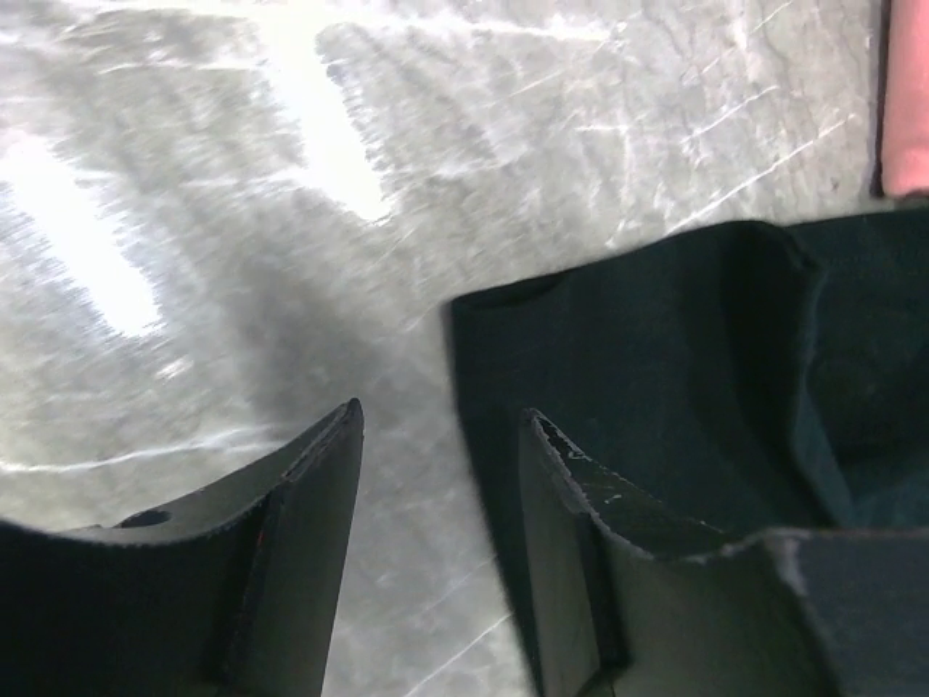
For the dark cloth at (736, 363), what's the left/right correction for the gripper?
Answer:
Right by 9.1 cm
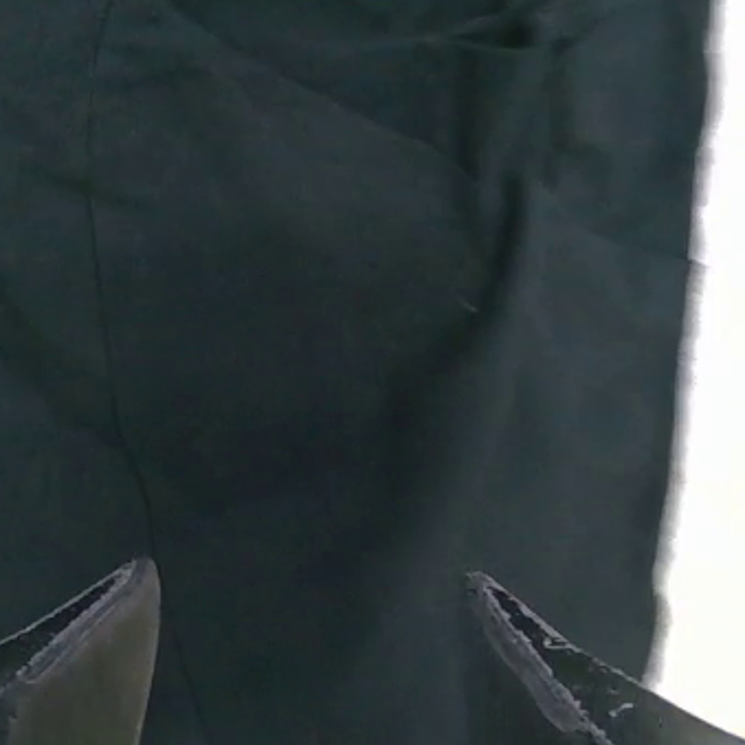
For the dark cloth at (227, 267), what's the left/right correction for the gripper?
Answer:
Left by 2.5 cm
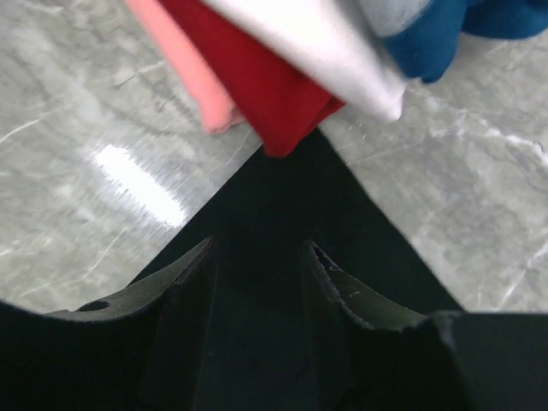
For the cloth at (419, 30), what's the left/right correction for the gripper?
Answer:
Right by 4.4 cm
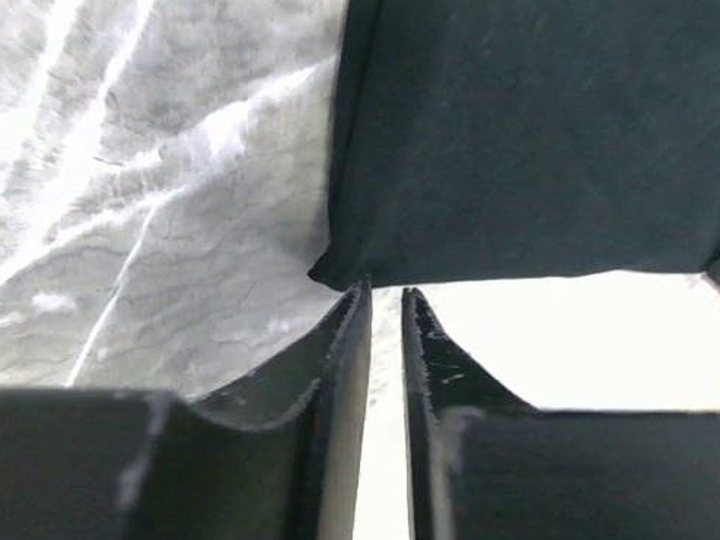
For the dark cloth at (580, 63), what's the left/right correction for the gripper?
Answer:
Right by 6.3 cm
